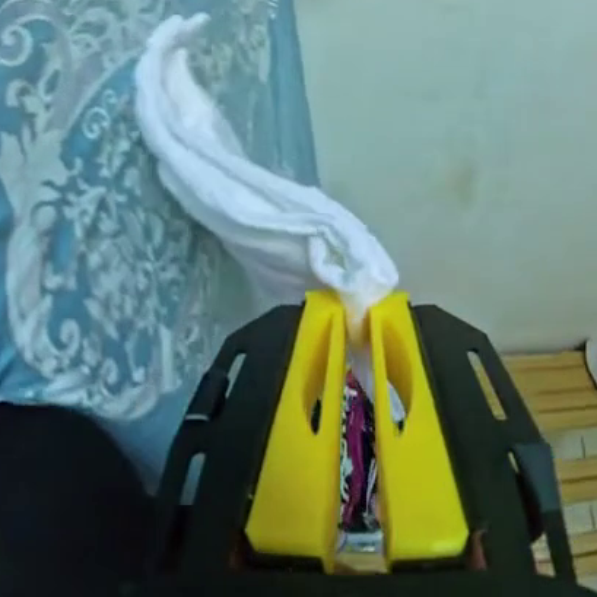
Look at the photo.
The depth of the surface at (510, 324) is 2.21 metres.
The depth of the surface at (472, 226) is 1.66 metres.
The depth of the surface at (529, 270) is 1.82 metres.
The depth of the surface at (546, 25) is 0.94 metres.
